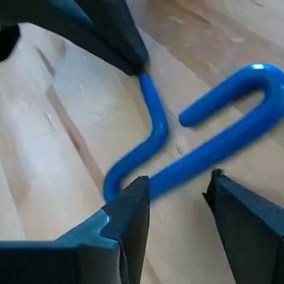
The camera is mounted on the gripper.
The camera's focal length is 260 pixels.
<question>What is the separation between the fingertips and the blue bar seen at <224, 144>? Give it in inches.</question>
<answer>~1.0 inches</answer>
